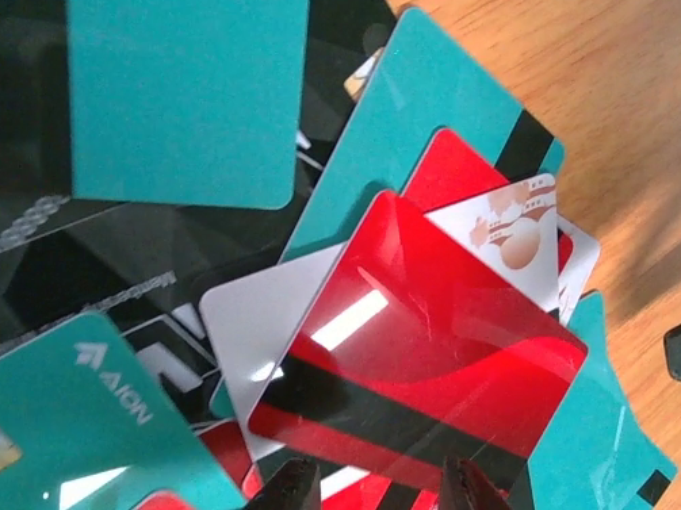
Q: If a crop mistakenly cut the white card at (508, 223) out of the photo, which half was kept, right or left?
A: left
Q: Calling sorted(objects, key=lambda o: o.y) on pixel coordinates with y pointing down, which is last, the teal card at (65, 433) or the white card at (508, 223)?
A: the teal card
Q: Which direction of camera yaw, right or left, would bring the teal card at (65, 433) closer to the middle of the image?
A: left
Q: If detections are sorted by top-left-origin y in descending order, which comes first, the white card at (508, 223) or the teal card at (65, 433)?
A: the teal card
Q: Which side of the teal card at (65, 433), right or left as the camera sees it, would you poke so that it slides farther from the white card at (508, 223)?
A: right
